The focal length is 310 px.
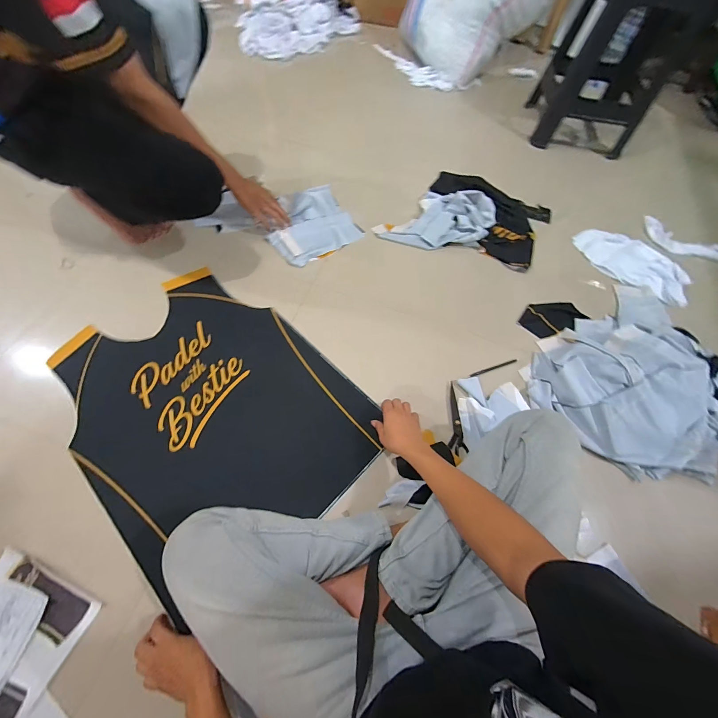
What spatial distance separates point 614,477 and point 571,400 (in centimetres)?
31.5

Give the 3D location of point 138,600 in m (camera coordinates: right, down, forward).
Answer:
(-0.399, 0.436, 0.567)

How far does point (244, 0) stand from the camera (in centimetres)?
181.0

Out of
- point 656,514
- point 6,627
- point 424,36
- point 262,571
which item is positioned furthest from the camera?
point 424,36

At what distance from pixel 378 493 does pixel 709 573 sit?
0.839 metres

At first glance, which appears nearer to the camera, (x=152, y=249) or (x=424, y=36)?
(x=152, y=249)

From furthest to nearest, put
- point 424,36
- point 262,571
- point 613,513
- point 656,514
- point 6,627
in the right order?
point 424,36
point 613,513
point 656,514
point 6,627
point 262,571

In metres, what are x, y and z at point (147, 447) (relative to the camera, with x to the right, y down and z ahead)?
(-0.452, 0.189, 0.670)

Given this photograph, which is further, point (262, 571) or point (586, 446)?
point (586, 446)

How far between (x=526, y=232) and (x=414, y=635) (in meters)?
1.117

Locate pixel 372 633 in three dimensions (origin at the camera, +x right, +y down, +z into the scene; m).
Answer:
(0.020, 0.395, 0.452)

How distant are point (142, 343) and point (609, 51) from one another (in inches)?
91.53

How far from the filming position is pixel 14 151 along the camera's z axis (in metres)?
0.731

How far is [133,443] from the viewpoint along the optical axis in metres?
0.674

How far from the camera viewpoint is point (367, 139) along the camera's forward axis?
1.870m

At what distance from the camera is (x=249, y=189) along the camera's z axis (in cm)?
87.8

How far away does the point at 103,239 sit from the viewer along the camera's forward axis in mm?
915

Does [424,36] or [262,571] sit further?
[424,36]

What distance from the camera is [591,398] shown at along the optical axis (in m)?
0.727

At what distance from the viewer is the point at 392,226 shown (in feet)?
3.326

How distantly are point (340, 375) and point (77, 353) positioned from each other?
2.102 feet

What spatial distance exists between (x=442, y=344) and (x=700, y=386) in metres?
0.576

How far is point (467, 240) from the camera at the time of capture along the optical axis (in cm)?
98.4
